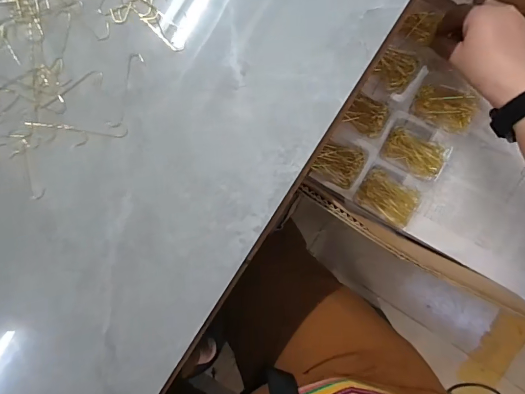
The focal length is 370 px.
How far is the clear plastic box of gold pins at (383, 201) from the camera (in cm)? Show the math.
Endpoints: (362, 181), (413, 213)
True size ≈ 7.8 cm
Size in pixels = √((413 − 362)² + (213 − 181)²) = 60 px
Depth = focal length × true size ÷ size in pixels = 370 × 7.8 ÷ 60 = 48.1 cm
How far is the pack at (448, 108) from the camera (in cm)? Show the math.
Endpoints: (414, 98), (473, 117)
True size ≈ 7.7 cm
Size in pixels = √((473 − 414)² + (117 − 98)²) = 62 px
Depth = focal length × true size ÷ size in pixels = 370 × 7.7 ÷ 62 = 46.0 cm
